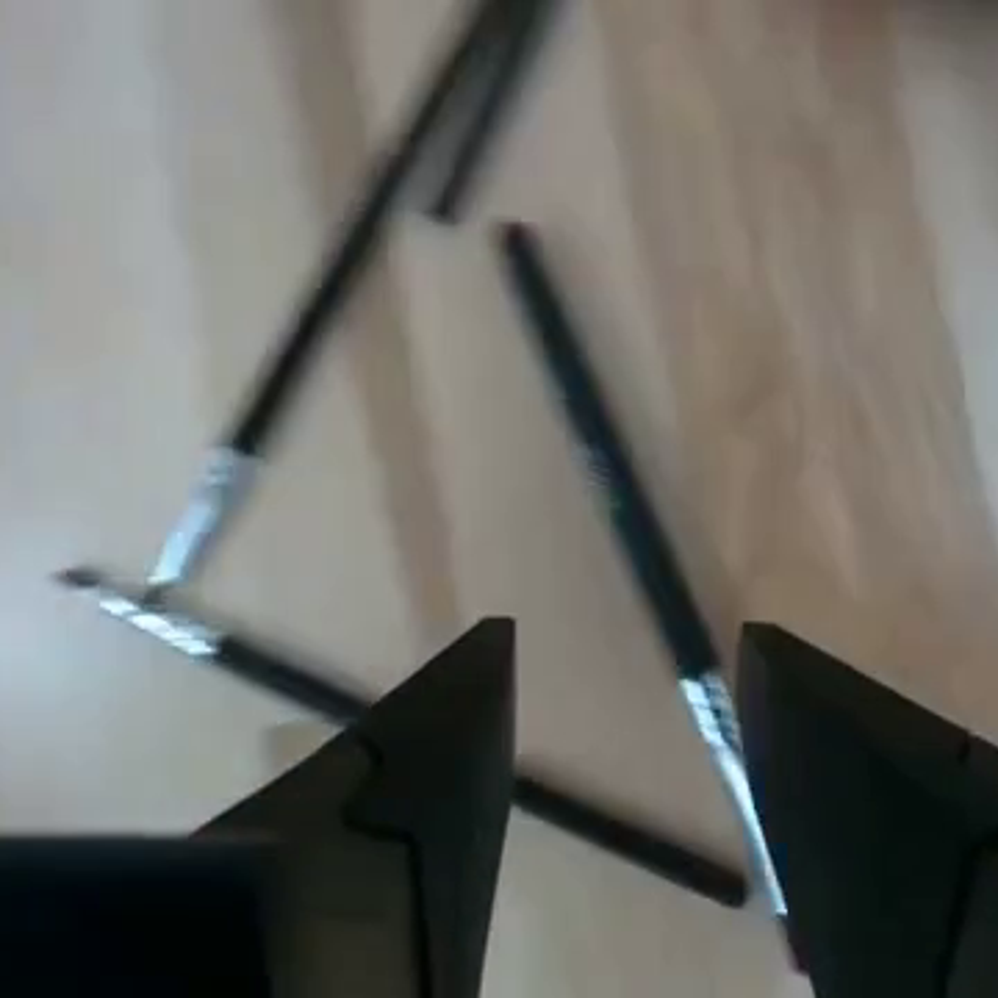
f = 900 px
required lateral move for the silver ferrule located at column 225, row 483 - left
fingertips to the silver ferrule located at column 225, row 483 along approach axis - 7 cm
